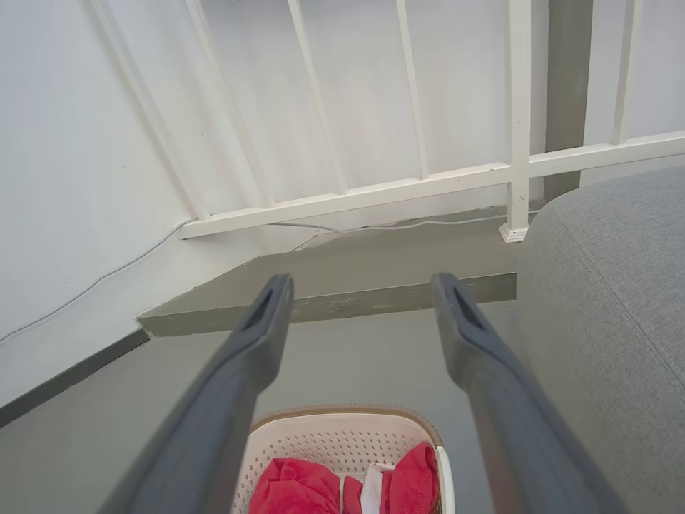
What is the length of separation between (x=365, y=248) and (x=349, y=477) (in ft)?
1.919

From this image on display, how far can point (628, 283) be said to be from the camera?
0.952 ft

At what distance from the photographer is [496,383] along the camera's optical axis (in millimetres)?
72

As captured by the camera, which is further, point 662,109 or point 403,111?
point 403,111

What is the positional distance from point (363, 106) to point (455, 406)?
2.492 ft

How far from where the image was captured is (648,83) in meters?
0.657

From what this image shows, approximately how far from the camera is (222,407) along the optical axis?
6.8 centimetres

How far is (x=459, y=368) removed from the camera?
0.280ft

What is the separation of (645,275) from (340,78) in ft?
2.729

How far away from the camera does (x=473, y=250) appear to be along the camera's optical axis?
812 mm

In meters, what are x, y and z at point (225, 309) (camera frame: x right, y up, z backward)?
(-0.292, -0.133, -0.882)

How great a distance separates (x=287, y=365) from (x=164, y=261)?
0.458m

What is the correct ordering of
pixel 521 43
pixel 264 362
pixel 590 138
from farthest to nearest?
1. pixel 590 138
2. pixel 521 43
3. pixel 264 362

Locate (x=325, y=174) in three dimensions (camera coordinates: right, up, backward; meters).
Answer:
(-0.050, 0.247, -1.053)

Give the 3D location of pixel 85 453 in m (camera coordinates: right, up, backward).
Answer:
(-0.515, -0.394, -0.690)

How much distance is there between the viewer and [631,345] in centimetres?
25.8

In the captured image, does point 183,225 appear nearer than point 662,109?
No

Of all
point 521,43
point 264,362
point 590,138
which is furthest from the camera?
point 590,138

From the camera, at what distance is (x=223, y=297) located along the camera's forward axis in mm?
926

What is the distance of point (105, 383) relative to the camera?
2.818 ft

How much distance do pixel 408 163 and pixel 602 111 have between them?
0.476 metres

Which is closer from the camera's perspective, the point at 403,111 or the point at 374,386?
the point at 374,386

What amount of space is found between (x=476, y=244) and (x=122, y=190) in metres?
0.855
